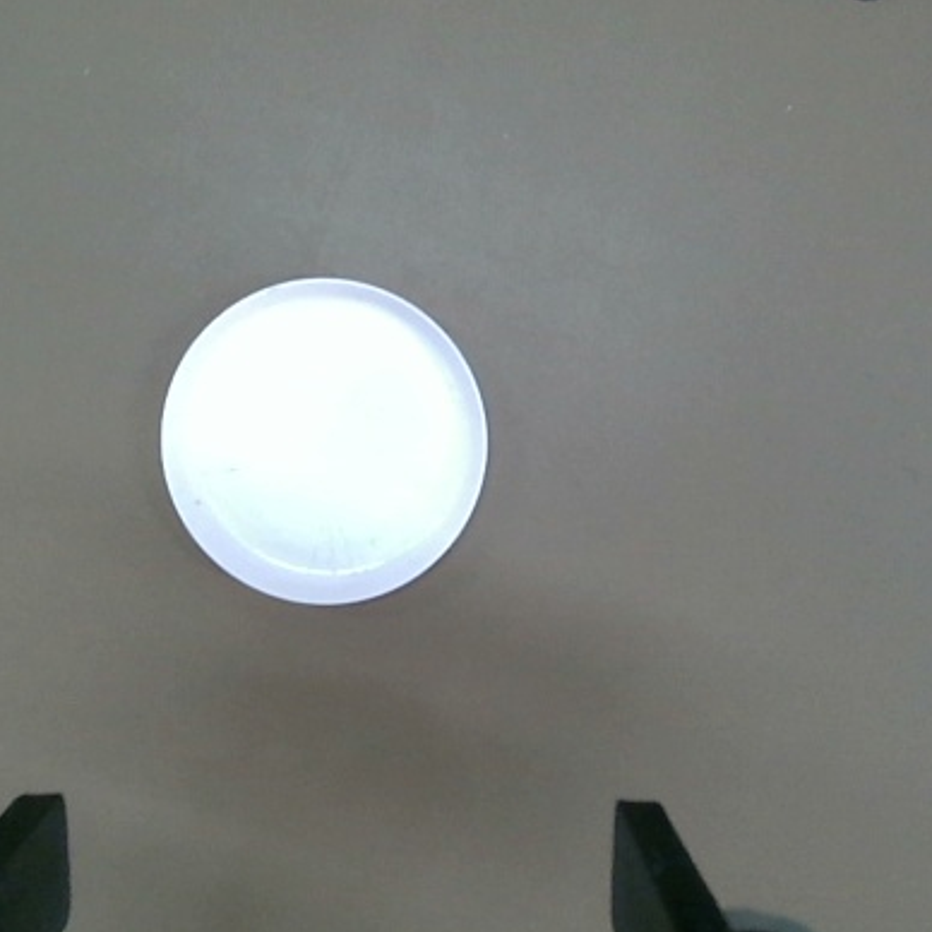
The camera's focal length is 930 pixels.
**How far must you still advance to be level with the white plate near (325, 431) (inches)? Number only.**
15.3

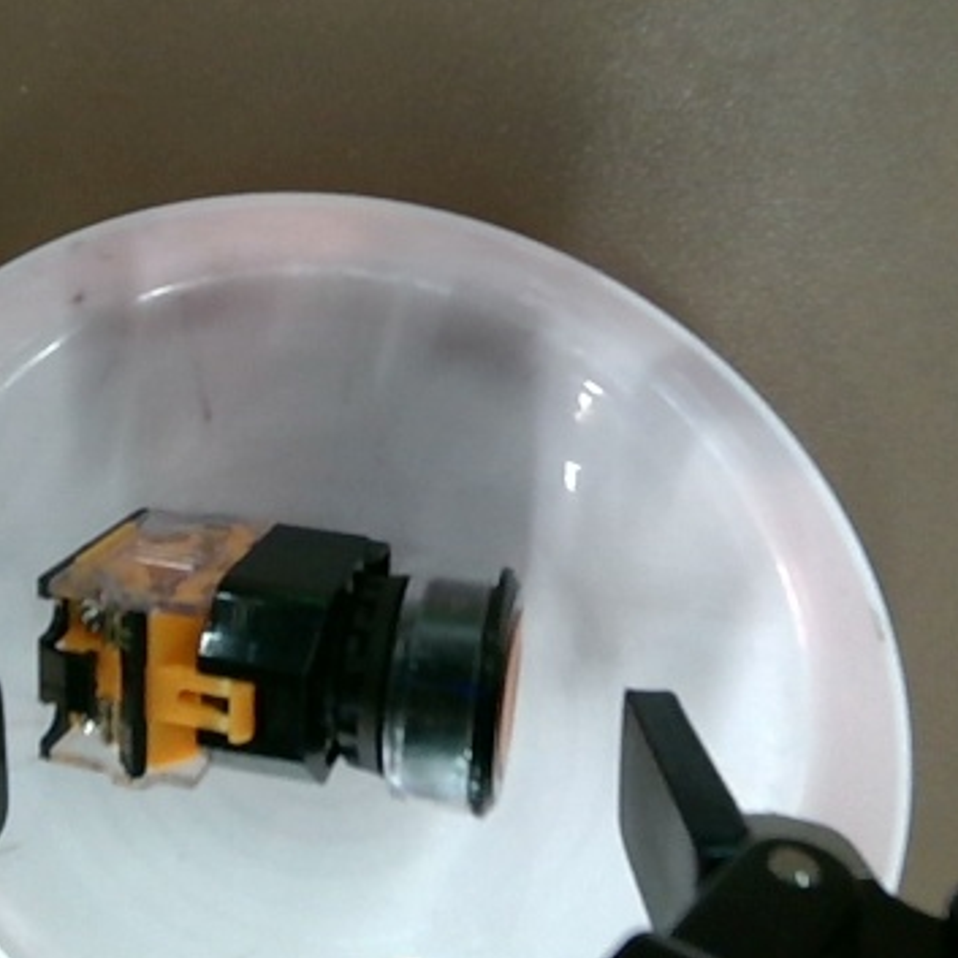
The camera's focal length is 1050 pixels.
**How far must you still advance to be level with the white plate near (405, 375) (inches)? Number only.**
0.5

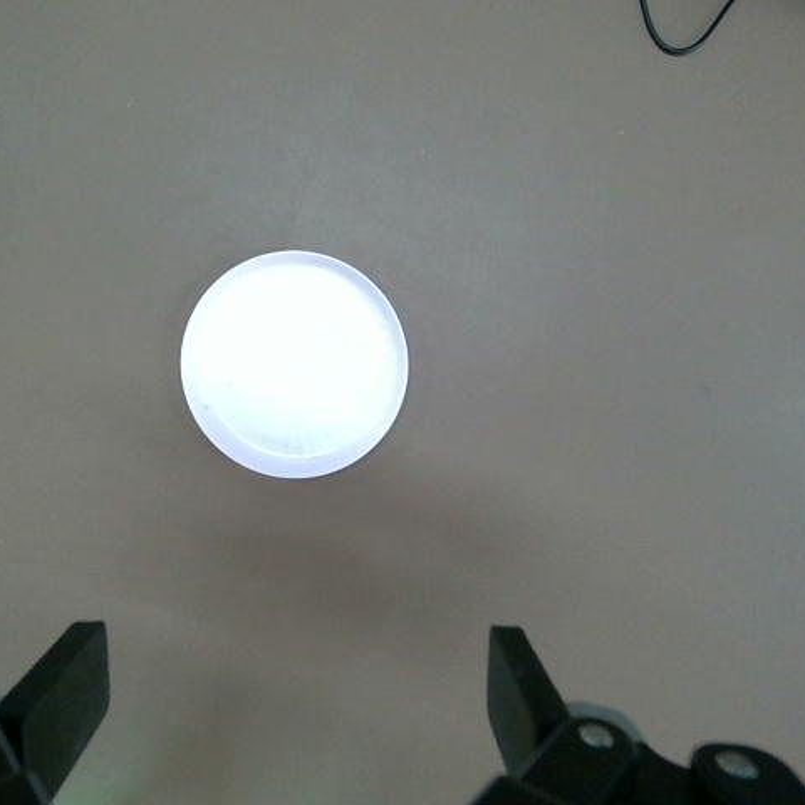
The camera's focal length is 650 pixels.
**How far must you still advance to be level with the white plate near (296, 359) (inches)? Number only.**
15.3

